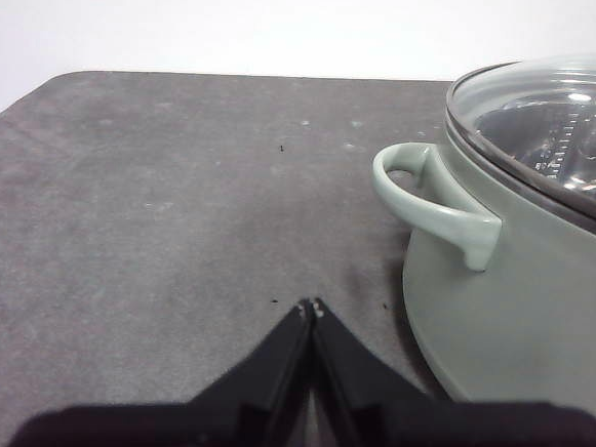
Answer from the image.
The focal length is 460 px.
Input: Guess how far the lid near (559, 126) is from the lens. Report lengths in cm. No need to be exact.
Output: 30cm.
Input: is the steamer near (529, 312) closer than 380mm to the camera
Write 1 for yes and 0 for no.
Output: 1
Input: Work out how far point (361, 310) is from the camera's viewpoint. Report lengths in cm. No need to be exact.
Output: 31cm.
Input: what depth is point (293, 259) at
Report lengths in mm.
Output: 349mm.
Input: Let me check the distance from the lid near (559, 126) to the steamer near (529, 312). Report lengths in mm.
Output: 166mm.
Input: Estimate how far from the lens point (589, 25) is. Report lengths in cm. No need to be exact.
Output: 69cm.
